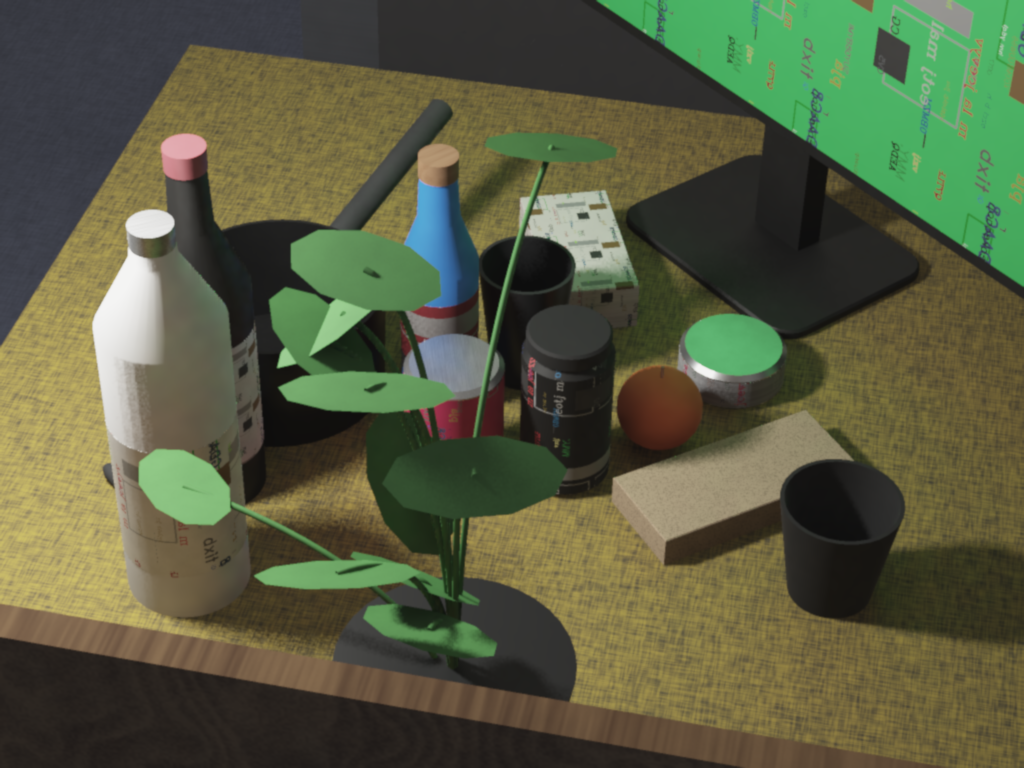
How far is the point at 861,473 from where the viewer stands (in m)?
1.552

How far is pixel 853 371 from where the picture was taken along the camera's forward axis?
1765 millimetres

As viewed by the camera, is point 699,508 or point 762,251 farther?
point 762,251

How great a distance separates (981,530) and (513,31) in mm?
1701

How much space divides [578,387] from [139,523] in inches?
12.82

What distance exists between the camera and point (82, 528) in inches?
63.48

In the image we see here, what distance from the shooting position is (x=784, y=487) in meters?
1.531

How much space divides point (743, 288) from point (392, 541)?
40.9 cm

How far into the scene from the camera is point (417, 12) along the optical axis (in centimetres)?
318.6

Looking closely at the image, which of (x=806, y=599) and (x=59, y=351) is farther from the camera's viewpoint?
(x=59, y=351)

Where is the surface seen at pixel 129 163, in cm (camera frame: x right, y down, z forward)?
(-34.5, -19.9, 197.3)

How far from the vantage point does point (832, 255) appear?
1.867 m

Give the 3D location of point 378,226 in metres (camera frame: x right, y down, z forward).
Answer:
(-0.116, -0.137, 1.905)

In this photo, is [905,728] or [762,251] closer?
[905,728]

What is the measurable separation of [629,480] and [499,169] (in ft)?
1.477

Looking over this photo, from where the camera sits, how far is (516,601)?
4.513ft

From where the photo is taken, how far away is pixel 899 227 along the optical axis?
1.916m
